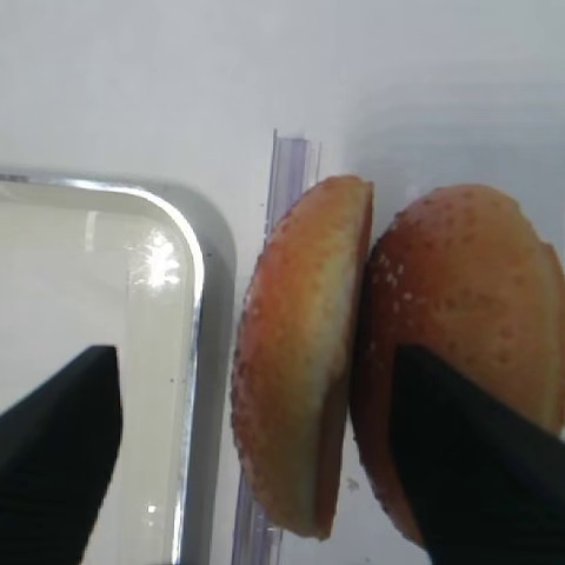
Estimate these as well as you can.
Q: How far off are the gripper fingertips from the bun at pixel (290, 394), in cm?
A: 1.1 centimetres
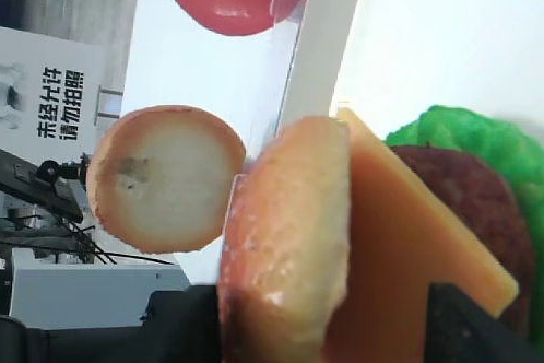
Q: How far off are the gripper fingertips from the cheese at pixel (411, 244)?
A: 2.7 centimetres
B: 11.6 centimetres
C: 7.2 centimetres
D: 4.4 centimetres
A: A
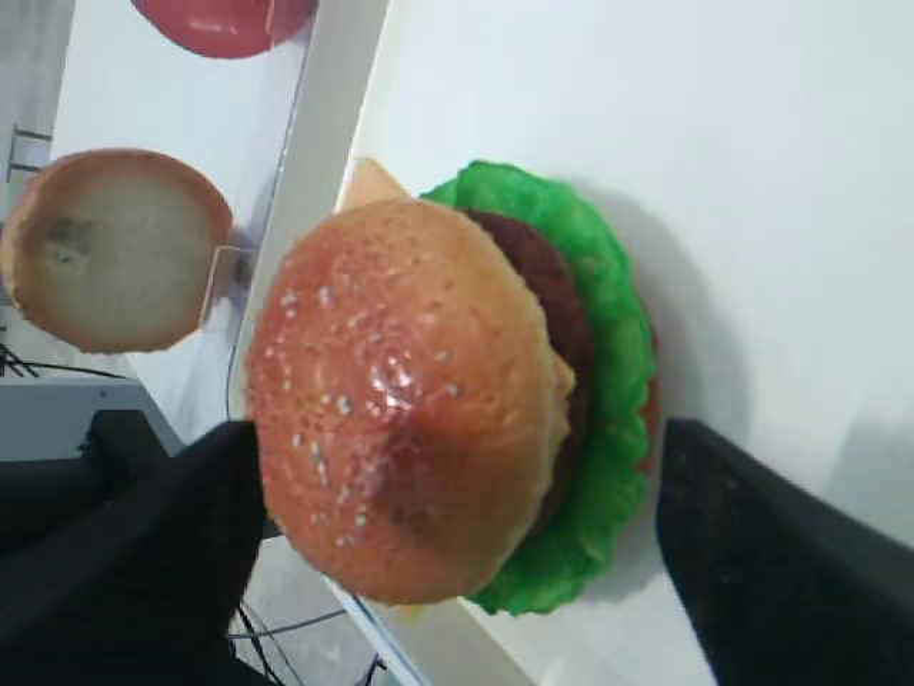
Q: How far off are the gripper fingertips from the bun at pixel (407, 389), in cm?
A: 1.9 centimetres
